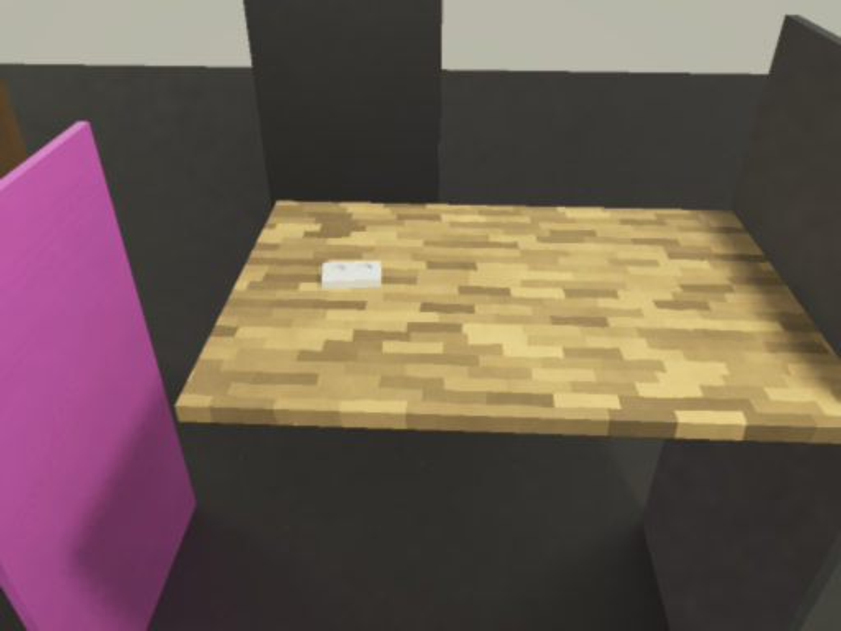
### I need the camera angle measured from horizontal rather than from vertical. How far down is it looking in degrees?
35°.

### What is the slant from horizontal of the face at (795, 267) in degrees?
90°.

